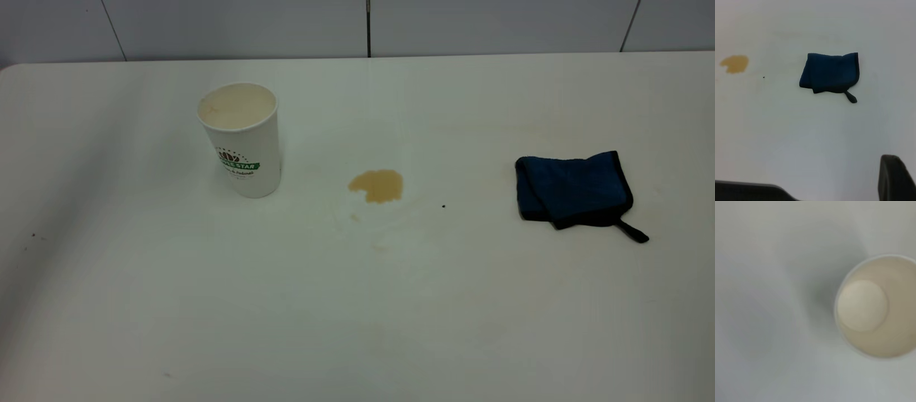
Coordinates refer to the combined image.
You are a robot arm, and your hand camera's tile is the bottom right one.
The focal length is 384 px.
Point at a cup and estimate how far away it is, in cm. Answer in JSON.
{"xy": [886, 304], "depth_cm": 44.4}
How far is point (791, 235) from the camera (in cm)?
41.8
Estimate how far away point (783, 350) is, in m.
0.438
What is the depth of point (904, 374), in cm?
46.1
